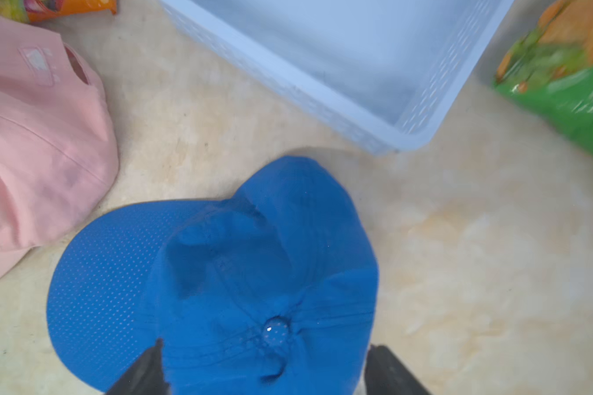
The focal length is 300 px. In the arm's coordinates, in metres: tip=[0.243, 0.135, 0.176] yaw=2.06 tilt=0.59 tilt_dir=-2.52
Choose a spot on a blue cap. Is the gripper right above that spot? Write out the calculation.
Blue cap: at (243, 278)
Going straight down, the gripper lands at: (280, 298)
Gap right in the picture ≈ -0.021 m
Gap up in the picture ≈ 0.009 m
Picture right, in the arm's axes = (cos(yaw), sin(yaw)) = (cos(2.06), sin(2.06)) = (-0.470, 0.883)
Picture up, in the arm's axes = (-sin(yaw), cos(yaw)) = (-0.883, -0.470)
Move = gap right · picture right + gap up · picture up = -0.021 · (-0.470, 0.883) + 0.009 · (-0.883, -0.470) = (0.002, -0.023) m
Target = tip + move = (0.243, 0.135) + (0.002, -0.023) = (0.245, 0.112) m
Distance to move = √(0.002² + (-0.023)²) = 0.023 m
Lined up (within 0.02 m)? 0.023 ≥ 0.02, so no
